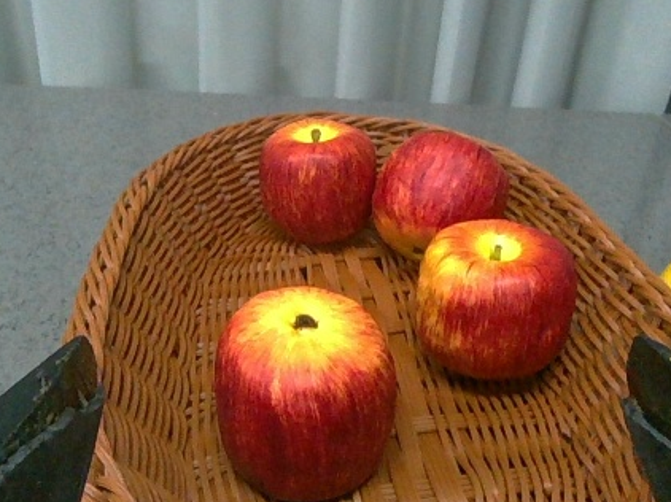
(1) What is the up/down distance the TCP must travel in the tool frame to align with the banana basket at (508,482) (mm)? Use a full sentence.
Solution: Aligning the fingers with the banana basket, as seen in the wrist camera, takes a vertical move of 143 millimetres down.
(2) Approach-axis distance from fingertips to the red apple at (306,377), please. In mm, please. Use a full sentence.
Solution: In the gripper's forward direction, the gap from the tips to the red apple at (306,377) measures 77 millimetres.
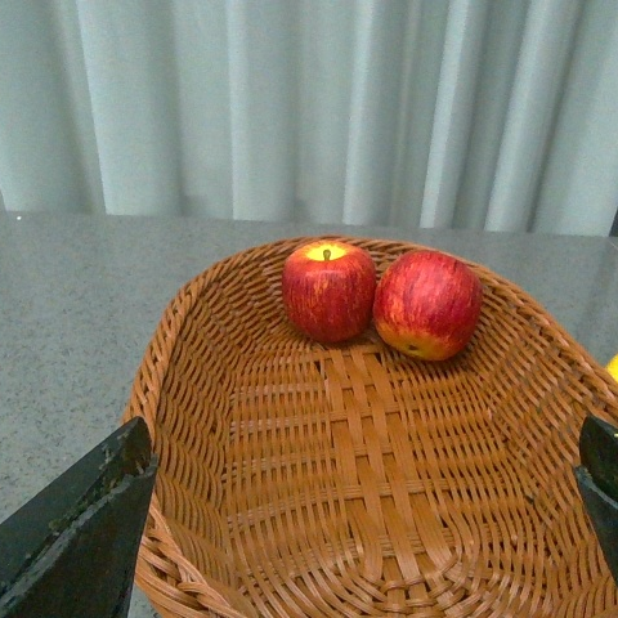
(3) What is the up/down distance the TCP must travel in the tool frame to align with the banana basket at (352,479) (mm)? Use a full sentence.
Solution: Aligning the fingers with the banana basket, as seen in the wrist camera, takes a vertical move of 141 millimetres down.
(4) Approach-axis distance from fingertips to the banana basket, please. In mm, please. Use a full sentence.
Solution: In the gripper's forward direction, the gap from the tips to the banana basket measures 115 millimetres.
